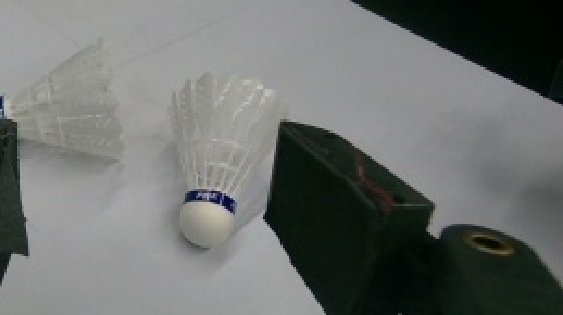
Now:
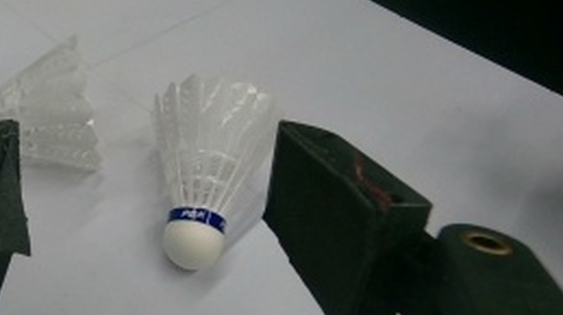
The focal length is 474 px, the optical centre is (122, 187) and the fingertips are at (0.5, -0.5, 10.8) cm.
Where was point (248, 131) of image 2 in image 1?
[257, 123]
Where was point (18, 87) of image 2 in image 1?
[49, 84]
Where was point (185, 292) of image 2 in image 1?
[199, 267]
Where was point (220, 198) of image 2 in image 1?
[231, 182]
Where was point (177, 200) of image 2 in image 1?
[191, 185]
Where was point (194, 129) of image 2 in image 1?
[208, 121]
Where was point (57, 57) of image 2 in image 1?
[86, 56]
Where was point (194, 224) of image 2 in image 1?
[208, 205]
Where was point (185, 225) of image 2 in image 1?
[199, 205]
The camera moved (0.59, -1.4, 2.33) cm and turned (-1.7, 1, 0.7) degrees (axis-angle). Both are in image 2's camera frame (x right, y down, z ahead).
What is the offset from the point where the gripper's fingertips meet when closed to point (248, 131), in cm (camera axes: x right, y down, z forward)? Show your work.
Match in image 1: (257, 123)
Lens distortion: small
Corrected for the turn = (257, 123) rotated by (1.7, -1, -0.7) degrees = (248, 107)
Parallax in y = 107 - 131 = -24 px
Pixels from centre = 107 - 187 = -80 px
Depth = (focal length · move down - pixels from centre · move ahead) / parallax = (474 · (-1.4) - (-80) · 2.33) / (-24) = (-663.6 - (-186.4)) / (-24) = -477.2 / (-24) = 19.9 cm
Right of the camera = (x - centre x) · depth / focal length = (248 - 122) · 19.9 / 474 = 5.3 cm
Down from the camera = (y - centre y) · depth / focal length = (131 - 187) · 19.9 / 474 = -2.4 cm
From the fingertips = (right, down, depth) - fingertips = (5.3, -2.4, 19.9) - (0.5, -0.5, 10.8) = (4.8, -1.9, 9.1) cm
Between the fingers? no
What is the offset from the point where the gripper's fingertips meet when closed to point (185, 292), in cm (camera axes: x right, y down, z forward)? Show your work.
Match in image 1: (199, 267)
Lens distortion: small
Corrected for the turn = (199, 267) rotated by (1.7, -1, -0.7) degrees = (191, 252)
Parallax in y = 252 - 292 = -40 px
Pixels from centre = 252 - 187 = 65 px
Depth = (focal length · move down - pixels from centre · move ahead) / parallax = (474 · (-1.4) - 65 · 2.33) / (-40) = (-663.6 - 151.45) / (-40) = -815.05 / (-40) = 20.4 cm
Right of the camera = (x - centre x) · depth / focal length = (185 - 122) · 20.4 / 474 = 2.7 cm
Down from the camera = (y - centre y) · depth / focal length = (292 - 187) · 20.4 / 474 = 4.5 cm
From the fingertips = (right, down, depth) - fingertips = (2.7, 4.5, 20.4) - (0.5, -0.5, 10.8) = (2.2, 5.0, 9.6) cm
Between the fingers? no
